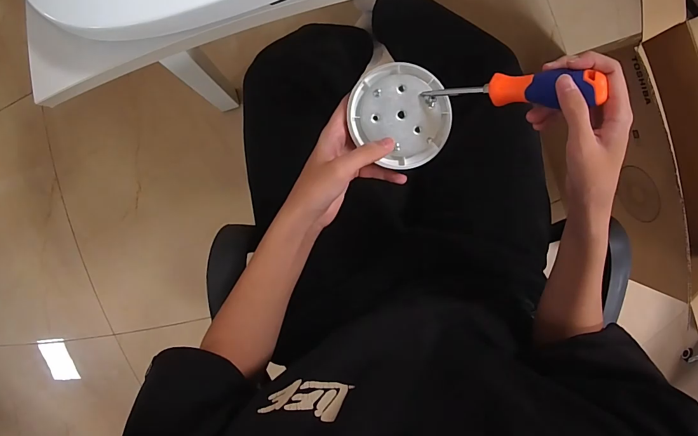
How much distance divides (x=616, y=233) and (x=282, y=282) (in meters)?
0.483

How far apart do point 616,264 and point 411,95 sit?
407 millimetres

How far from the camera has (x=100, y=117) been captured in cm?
88.1

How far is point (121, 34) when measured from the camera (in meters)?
0.198

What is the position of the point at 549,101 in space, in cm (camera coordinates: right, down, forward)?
(17.3, -9.2, 29.2)

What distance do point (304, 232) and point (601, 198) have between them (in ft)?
0.921

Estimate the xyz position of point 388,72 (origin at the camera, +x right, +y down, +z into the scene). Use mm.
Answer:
(40, -146, 374)

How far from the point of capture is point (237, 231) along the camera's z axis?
496mm

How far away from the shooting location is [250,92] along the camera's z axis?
53.2 cm

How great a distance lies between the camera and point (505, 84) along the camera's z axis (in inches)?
11.83

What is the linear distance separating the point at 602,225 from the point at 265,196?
1.365 feet

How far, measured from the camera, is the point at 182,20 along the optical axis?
0.664 ft

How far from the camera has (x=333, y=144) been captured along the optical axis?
37.7 centimetres

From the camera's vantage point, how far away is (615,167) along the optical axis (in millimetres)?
265

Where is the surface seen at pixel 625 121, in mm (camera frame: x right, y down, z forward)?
(222, -65, 248)

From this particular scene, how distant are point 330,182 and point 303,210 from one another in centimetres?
4.0

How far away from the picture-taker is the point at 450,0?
0.936 metres

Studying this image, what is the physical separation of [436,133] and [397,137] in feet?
0.136
